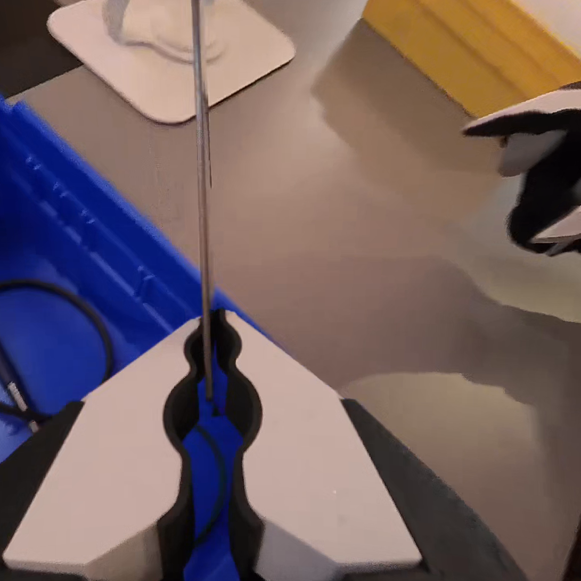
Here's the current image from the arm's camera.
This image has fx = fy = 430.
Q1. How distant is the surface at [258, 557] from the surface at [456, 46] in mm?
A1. about 640mm

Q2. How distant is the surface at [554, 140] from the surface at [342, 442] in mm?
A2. about 346mm

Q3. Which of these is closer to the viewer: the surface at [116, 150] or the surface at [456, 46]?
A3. the surface at [116, 150]

